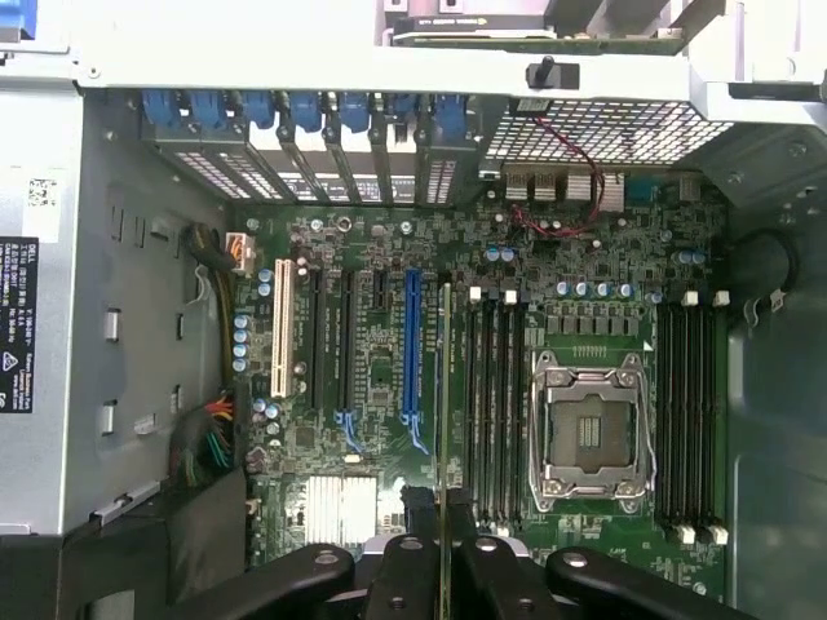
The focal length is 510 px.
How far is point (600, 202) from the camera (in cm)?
30.1
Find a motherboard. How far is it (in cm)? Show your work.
Pixel: (467, 348)
Opposite edges: (252, 387), (725, 387)
Apparent size = 725 − 252 = 473 px
Actual size ≈ 30.5 cm
Depth = focal length × actual size / apparent size = 510 × 30.5 / 473 = 32.9 cm
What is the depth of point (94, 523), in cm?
19.6
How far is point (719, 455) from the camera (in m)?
0.325
